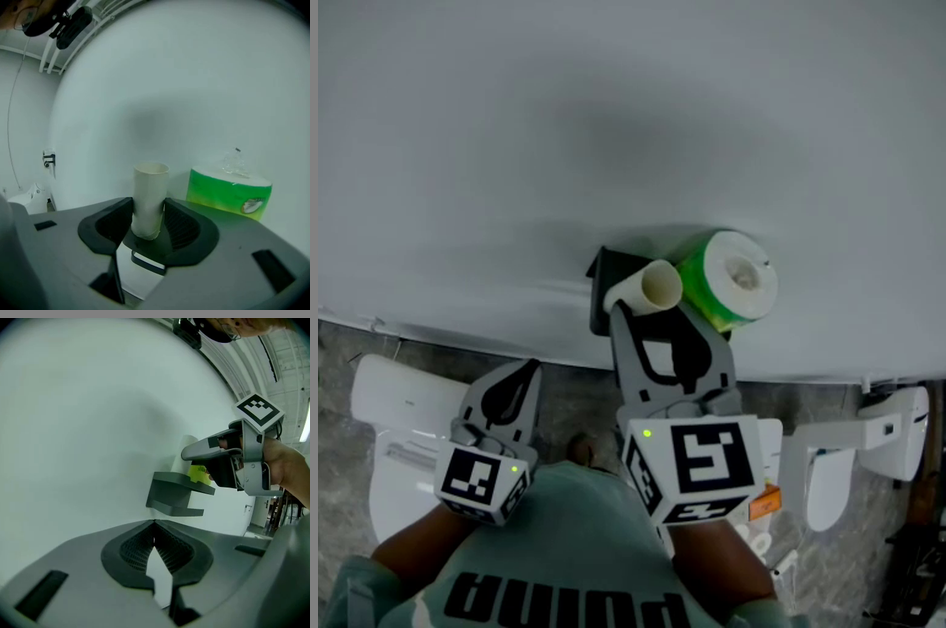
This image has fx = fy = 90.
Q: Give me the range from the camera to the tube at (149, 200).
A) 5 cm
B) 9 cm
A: B)
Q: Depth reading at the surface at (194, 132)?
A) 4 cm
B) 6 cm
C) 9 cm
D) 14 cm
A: D)
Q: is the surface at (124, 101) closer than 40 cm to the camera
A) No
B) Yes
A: B)
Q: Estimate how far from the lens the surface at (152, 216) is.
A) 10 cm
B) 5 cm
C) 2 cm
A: A)
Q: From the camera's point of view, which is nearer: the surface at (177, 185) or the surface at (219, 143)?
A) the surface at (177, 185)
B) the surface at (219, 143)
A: B)
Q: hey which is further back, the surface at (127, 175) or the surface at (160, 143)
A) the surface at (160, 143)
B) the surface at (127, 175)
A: B)
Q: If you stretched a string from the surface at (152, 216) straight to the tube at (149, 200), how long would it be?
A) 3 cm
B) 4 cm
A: A)
